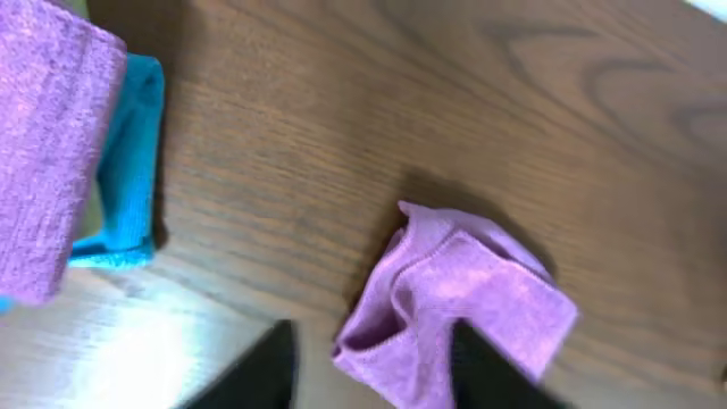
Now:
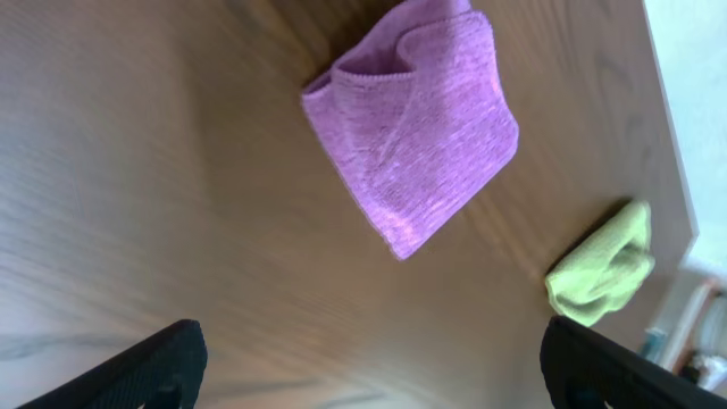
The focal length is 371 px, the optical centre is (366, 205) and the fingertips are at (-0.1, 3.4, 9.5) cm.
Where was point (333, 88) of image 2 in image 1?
[346, 359]
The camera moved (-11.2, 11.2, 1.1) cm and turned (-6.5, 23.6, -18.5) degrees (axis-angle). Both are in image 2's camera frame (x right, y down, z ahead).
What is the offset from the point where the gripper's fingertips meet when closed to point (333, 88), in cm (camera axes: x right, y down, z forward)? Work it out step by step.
Same point in image 1: (346, 359)
Lens distortion: small
With the camera's turn undone = (346, 359) rotated by (6.5, -23.6, 18.5) degrees = (137, 288)
Disparity in y = 288 - 88 = 200 px
Pixels from centre = 288 - 205 = 83 px
Depth = (focal length × move down - pixels from centre × move ahead) / disparity = (371 × 11.2 - 83 × 1.1) / 200 = (4155.2 - 91.3) / 200 = 4063.9 / 200 = 20.3 cm
Right of the camera = (x - centre x) × depth / focal length = (333 - 366) × 20.3 / 371 = -1.8 cm
Down from the camera = (y - centre y) × depth / focal length = (88 - 205) × 20.3 / 371 = -6.4 cm
From the fingertips = (right, down, depth) - fingertips = (-1.8, -6.4, 20.3) - (-0.1, 3.4, 9.5) = (-1.7, -9.8, 10.8) cm
Between the fingers? no
